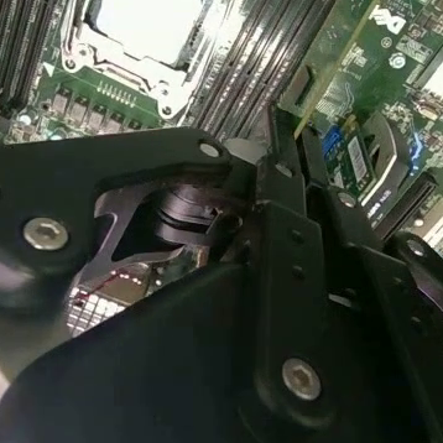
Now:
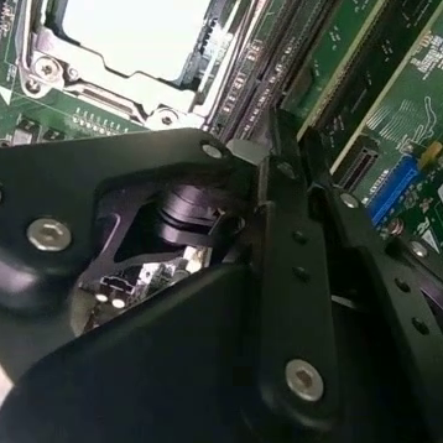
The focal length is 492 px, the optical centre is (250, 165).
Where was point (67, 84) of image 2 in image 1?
[95, 63]
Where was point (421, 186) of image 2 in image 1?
[339, 144]
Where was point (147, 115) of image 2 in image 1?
[151, 88]
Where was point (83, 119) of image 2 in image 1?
[104, 89]
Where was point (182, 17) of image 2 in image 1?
[178, 21]
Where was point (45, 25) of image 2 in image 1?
[83, 21]
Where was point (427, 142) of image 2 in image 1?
[347, 115]
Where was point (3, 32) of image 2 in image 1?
[52, 25]
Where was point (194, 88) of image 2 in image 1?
[185, 70]
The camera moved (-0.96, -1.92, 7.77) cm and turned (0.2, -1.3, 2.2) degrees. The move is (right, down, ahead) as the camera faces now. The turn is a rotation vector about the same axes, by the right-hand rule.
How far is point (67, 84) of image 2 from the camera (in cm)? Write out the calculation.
Same point in image 1: (95, 63)
Lens distortion: small
Without the rotation = (95, 63) rotated by (-0.2, 1.3, -2.2) degrees = (104, 71)
Disparity in x = 104 − 67 = 37 px
Pixels from centre = 104 − 250 = -146 px
Depth = (focal length × move right − pixels from centre × move ahead) / disparity = (492 × (-0.96) − (-146) × 7.77) / 37 = (-472.32 − (-1134.42)) / 37 = 662.1 / 37 = 17.9 cm
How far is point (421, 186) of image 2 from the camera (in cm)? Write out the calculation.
Same point in image 1: (339, 144)
Lens distortion: small
Without the rotation = (339, 144) rotated by (-0.2, 1.3, -2.2) degrees = (350, 142)
Disparity in x = 350 − 421 = -71 px
Pixels from centre = 350 − 250 = 100 px
Depth = (focal length × move right − pixels from centre × move ahead) / disparity = (492 × (-0.96) − 100 × 7.77) / (-71) = (-472.32 − 777) / (-71) = -1249.32 / (-71) = 17.6 cm
